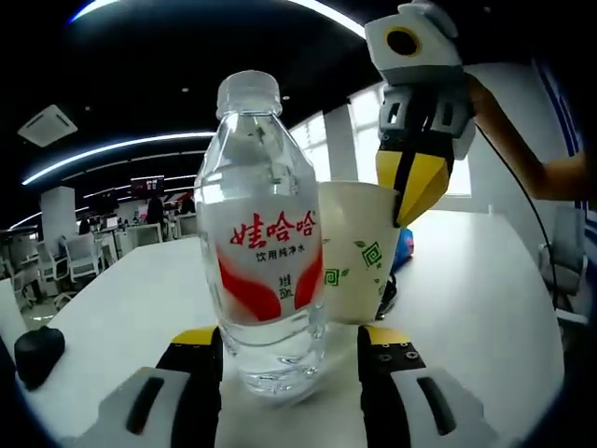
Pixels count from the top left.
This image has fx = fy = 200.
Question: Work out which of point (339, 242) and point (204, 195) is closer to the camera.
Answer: The closer one is point (204, 195).

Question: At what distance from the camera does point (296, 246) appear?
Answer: Estimated at 0.074 meters.

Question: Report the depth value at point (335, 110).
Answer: 2.971 meters or so.

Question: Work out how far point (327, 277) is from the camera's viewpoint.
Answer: It's roughly 0.127 meters from the lens.

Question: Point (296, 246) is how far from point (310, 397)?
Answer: It's about 0.095 meters.

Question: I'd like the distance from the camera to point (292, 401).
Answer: The depth is 0.086 meters.

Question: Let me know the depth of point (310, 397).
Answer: 0.089 meters.

